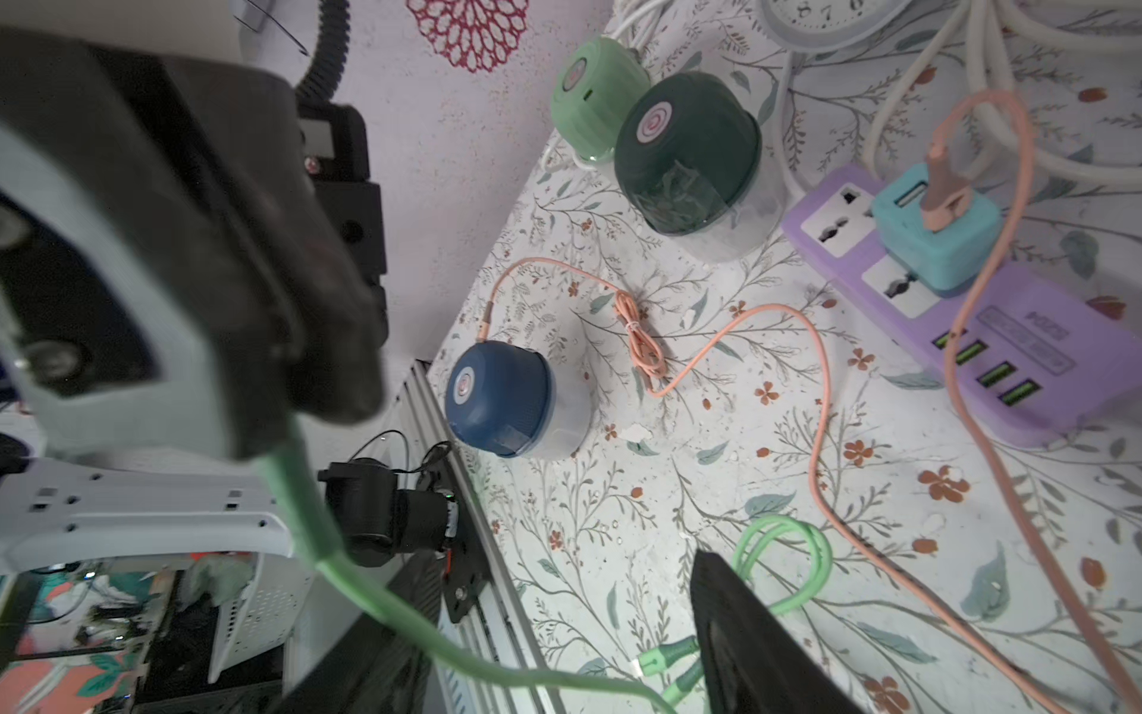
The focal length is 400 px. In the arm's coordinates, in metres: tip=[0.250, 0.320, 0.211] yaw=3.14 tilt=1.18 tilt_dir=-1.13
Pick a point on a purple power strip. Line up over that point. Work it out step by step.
Purple power strip: at (988, 322)
Where the gripper would land: (831, 590)
Offset right in the image ~ 0.100 m
Offset up in the image ~ 0.095 m
Image right, in the arm's axes = (cos(yaw), sin(yaw)) = (cos(3.14), sin(3.14)) = (-1.000, 0.002)
Image up, in the arm's axes = (-sin(yaw), cos(yaw)) = (-0.002, -1.000)
Move = offset right * image right + offset up * image up = 0.100 * (-1.000, 0.002) + 0.095 * (-0.002, -1.000) = (-0.100, -0.095) m
Target = tip + move = (0.250, 0.320) + (-0.100, -0.095) = (0.150, 0.225) m
Length of the move = sqrt((-0.100)**2 + (-0.095)**2) = 0.138 m
Lined up before the move (within 0.02 m)? 0.138 >= 0.02, so no
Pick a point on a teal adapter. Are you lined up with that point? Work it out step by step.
Teal adapter: at (935, 241)
Where the gripper would land: (831, 590)
Offset right in the image ~ 0.094 m
Offset up in the image ~ 0.114 m
Image right, in the arm's axes = (cos(yaw), sin(yaw)) = (cos(3.14), sin(3.14)) = (-1.000, 0.002)
Image up, in the arm's axes = (-sin(yaw), cos(yaw)) = (-0.002, -1.000)
Move = offset right * image right + offset up * image up = 0.094 * (-1.000, 0.002) + 0.114 * (-0.002, -1.000) = (-0.094, -0.114) m
Target = tip + move = (0.250, 0.320) + (-0.094, -0.114) = (0.156, 0.206) m
Length of the move = sqrt((-0.094)**2 + (-0.114)**2) = 0.148 m
Lined up (within 0.02 m)? 0.148 >= 0.02, so no
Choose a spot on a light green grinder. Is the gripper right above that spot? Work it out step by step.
Light green grinder: at (593, 92)
Where the gripper would land: (831, 590)
Offset right in the image ~ -0.044 m
Offset up in the image ~ 0.333 m
Image right, in the arm's axes = (cos(yaw), sin(yaw)) = (cos(3.14), sin(3.14)) = (-1.000, 0.002)
Image up, in the arm's axes = (-sin(yaw), cos(yaw)) = (-0.002, -1.000)
Move = offset right * image right + offset up * image up = -0.044 * (-1.000, 0.002) + 0.333 * (-0.002, -1.000) = (0.043, -0.333) m
Target = tip + move = (0.250, 0.320) + (0.043, -0.333) = (0.293, -0.013) m
Length of the move = sqrt(0.043**2 + (-0.333)**2) = 0.336 m
Lined up (within 0.02 m)? 0.336 >= 0.02, so no
